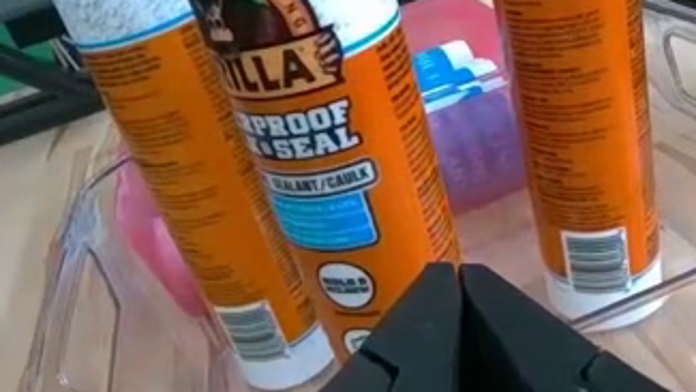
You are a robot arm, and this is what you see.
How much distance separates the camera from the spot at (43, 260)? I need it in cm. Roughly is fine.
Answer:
48cm
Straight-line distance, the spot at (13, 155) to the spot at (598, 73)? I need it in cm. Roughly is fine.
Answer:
61cm
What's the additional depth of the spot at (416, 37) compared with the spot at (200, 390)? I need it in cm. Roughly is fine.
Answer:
17cm
